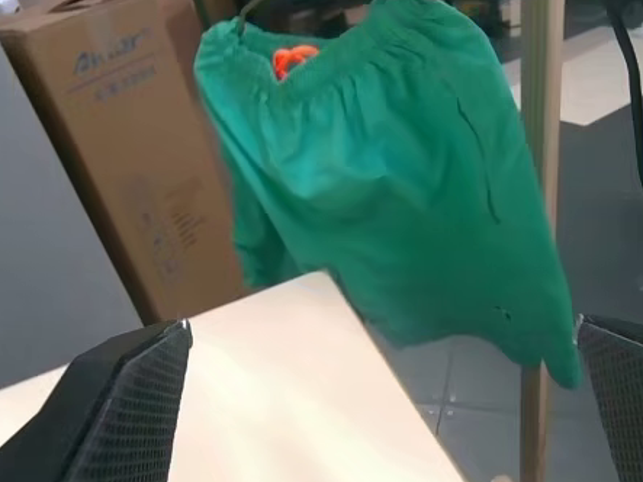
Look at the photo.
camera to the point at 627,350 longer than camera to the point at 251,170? No.
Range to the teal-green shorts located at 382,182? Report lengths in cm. 44.8cm from the camera.
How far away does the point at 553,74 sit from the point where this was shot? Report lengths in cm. I'd say 47.6cm.
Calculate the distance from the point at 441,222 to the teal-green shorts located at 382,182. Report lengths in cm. Around 5.9cm, point to point.
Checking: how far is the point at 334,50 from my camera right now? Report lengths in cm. 46.1cm from the camera.
